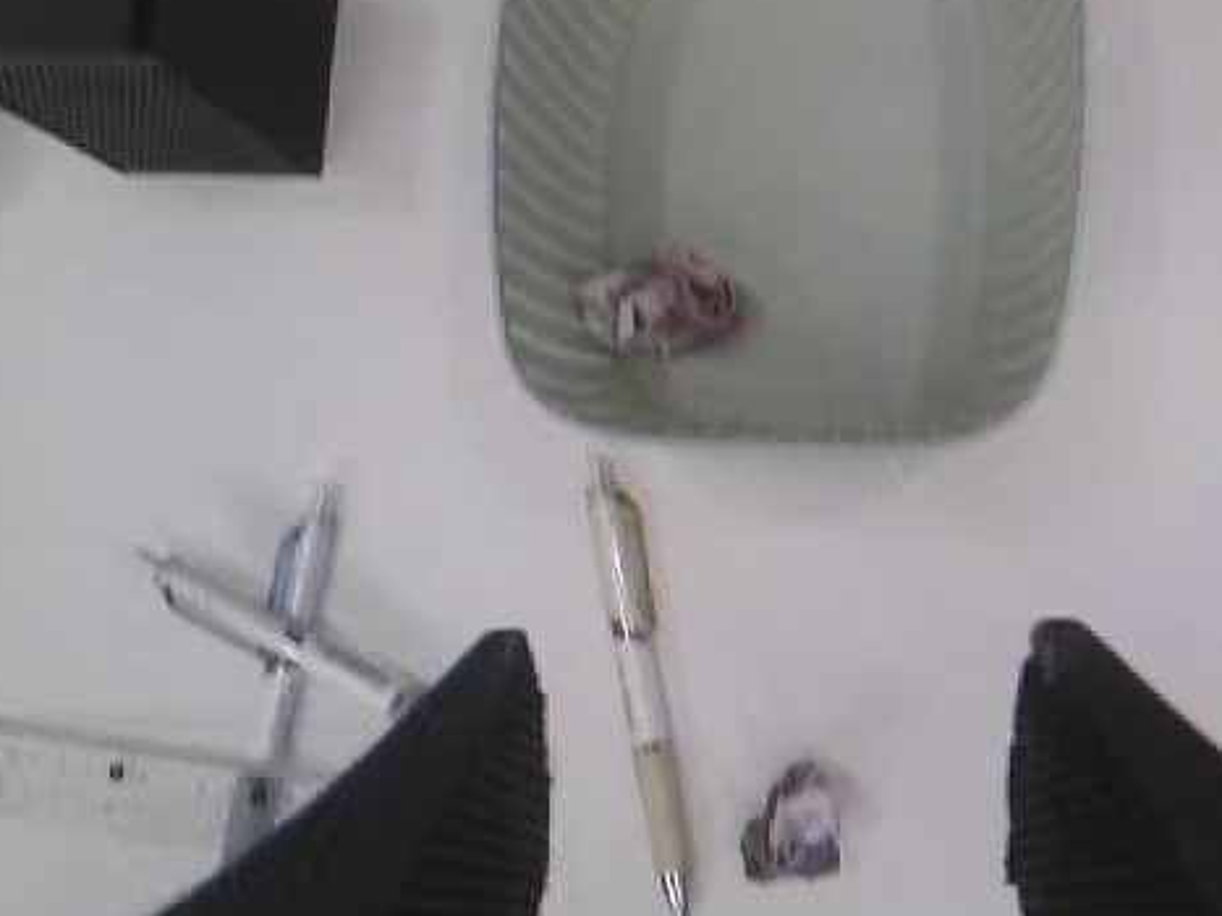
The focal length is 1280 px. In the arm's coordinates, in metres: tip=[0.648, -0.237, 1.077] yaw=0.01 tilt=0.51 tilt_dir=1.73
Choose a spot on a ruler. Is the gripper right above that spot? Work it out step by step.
Ruler: at (163, 794)
Where the gripper would land: (828, 538)
Error right in the picture ≈ -0.211 m
Error up in the picture ≈ -0.080 m
Picture right, in the arm's axes = (cos(yaw), sin(yaw)) = (cos(0.01), sin(0.01)) = (1.000, 0.010)
Picture up, in the arm's axes = (-sin(yaw), cos(yaw)) = (-0.010, 1.000)
Move = error right × picture right + error up × picture up = -0.211 × (1.000, 0.010) + (-0.080) × (-0.010, 1.000) = (-0.210, -0.082) m
Goal = tip + move = (0.648, -0.237) + (-0.210, -0.082) = (0.438, -0.319) m
Distance to move = √((-0.210)² + (-0.082)²) = 0.225 m
Lined up (within 0.02 m)? 0.225 ≥ 0.02, so no
